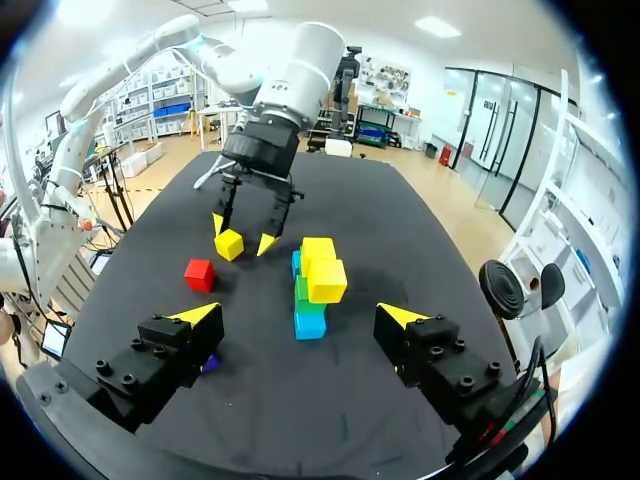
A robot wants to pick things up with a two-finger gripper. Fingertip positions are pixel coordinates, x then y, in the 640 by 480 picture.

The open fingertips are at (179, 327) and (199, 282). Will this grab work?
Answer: No

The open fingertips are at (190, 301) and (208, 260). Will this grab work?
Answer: Yes

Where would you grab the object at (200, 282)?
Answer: [[177, 277], [227, 286]]

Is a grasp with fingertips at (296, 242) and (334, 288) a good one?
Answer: No

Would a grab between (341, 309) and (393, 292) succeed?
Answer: No

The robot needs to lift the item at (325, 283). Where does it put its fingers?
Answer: [[277, 277], [358, 285]]

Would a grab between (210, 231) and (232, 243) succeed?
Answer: No

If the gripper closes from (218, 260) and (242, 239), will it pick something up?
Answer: Yes

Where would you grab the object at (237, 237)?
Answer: [[211, 245], [249, 256]]

